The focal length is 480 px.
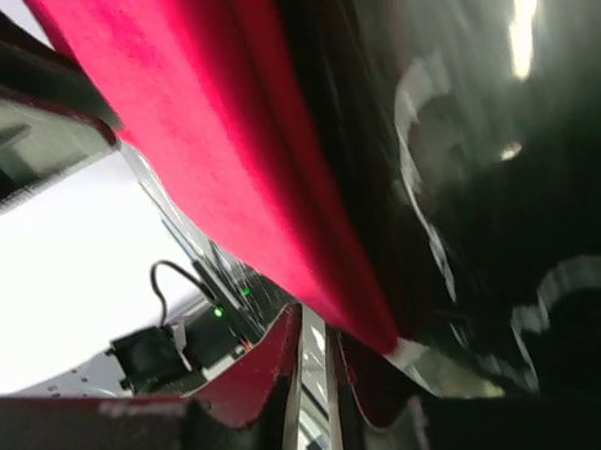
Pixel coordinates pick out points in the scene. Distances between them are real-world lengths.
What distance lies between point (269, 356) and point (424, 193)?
51 millimetres

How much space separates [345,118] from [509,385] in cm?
5.1

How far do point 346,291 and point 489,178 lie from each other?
0.04 meters

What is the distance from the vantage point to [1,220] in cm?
68.4

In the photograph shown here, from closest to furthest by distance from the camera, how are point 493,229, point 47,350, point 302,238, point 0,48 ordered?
point 493,229 < point 302,238 < point 0,48 < point 47,350

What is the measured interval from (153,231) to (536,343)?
2.699 feet

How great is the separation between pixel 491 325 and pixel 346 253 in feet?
0.09

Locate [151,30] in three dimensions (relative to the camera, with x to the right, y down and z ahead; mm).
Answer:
(-23, -30, 77)

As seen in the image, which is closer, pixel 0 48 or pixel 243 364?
pixel 243 364

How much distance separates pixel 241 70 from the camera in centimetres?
6.7

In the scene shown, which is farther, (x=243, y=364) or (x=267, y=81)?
(x=243, y=364)

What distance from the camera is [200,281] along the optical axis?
0.67 metres

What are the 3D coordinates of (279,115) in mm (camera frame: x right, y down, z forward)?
(-3, -16, 72)

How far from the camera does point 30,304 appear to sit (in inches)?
30.29

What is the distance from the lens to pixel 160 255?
0.86 metres

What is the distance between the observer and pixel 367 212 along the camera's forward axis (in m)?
0.09

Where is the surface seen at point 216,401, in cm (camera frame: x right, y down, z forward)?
(-1.3, 2.7, 7.2)

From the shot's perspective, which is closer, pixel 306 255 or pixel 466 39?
pixel 466 39

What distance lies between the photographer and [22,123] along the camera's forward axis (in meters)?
0.20

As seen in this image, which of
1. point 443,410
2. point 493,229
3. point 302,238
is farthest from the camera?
point 302,238

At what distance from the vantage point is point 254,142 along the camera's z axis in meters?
0.07

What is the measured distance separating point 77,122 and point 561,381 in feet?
0.64

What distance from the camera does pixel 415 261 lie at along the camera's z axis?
81mm
